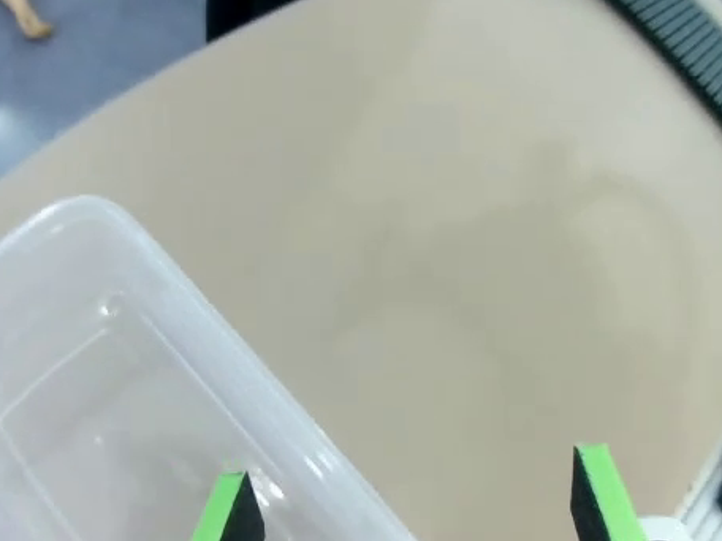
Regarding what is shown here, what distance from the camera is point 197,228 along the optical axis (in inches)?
16.92

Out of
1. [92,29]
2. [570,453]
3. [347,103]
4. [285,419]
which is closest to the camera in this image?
[285,419]

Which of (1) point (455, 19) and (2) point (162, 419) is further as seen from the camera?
(1) point (455, 19)

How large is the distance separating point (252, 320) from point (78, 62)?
4.723ft

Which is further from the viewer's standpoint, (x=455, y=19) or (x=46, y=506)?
(x=455, y=19)

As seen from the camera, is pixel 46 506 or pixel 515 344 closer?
pixel 46 506

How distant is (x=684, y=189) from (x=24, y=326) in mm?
650

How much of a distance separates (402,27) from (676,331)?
405 mm

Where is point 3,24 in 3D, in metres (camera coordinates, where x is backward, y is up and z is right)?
(-1.461, 0.802, -1.121)

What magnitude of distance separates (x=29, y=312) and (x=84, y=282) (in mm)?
49

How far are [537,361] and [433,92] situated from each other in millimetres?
264

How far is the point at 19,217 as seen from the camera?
1.318 ft

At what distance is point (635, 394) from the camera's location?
0.469 meters

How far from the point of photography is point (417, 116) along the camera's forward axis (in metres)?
0.510

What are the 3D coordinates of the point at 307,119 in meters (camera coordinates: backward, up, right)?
(-0.484, 0.131, -0.045)

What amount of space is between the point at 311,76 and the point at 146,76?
47.24 inches

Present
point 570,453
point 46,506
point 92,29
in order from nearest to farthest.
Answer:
point 46,506, point 570,453, point 92,29

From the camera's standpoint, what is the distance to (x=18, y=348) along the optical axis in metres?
0.368

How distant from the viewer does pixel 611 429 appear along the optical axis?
452 mm

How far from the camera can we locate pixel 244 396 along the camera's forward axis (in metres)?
0.395

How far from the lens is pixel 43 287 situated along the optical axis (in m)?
0.387

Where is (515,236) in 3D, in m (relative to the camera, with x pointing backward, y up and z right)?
(-0.490, 0.031, 0.135)

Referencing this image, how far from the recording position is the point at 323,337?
0.423 m
